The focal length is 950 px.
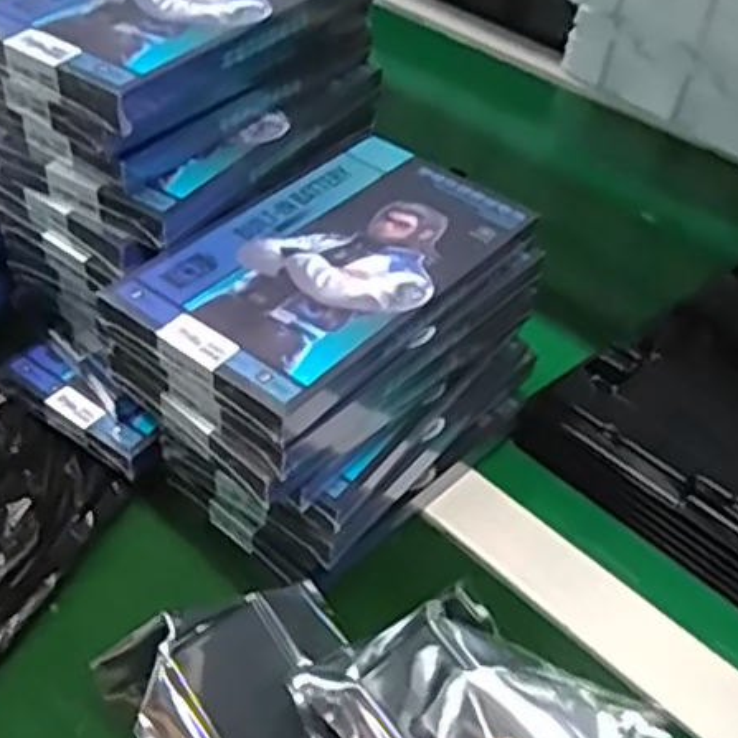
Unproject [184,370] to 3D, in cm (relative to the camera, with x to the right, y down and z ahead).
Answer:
(-6.8, 0.1, 34.6)

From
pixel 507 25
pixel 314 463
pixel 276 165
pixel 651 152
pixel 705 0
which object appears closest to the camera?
pixel 314 463

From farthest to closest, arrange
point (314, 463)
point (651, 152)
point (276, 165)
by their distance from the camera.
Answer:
point (651, 152) → point (276, 165) → point (314, 463)

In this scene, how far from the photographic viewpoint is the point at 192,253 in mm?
375

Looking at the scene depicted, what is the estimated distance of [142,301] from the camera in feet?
1.18

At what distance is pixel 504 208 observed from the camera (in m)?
0.42

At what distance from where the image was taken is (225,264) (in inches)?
14.68

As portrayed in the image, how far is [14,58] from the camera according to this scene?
0.36 m

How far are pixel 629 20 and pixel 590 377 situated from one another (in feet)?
1.35

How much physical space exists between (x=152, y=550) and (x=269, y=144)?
19.2cm

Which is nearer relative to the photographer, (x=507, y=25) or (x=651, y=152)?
(x=651, y=152)

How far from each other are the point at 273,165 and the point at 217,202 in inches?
1.51

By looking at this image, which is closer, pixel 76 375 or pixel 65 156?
pixel 65 156

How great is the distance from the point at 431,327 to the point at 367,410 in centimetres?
4.4

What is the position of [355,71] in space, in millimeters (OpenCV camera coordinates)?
(-7, -145, 472)

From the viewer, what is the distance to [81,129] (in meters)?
0.36

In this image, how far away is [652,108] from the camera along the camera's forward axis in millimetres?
811

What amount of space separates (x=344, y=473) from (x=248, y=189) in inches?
5.15

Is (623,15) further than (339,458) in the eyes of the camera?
Yes

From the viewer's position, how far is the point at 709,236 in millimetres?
838

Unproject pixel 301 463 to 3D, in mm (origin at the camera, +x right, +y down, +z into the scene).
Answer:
(-25, 34, 343)

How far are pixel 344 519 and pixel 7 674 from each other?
0.15 m

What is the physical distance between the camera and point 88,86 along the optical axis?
34.5 centimetres
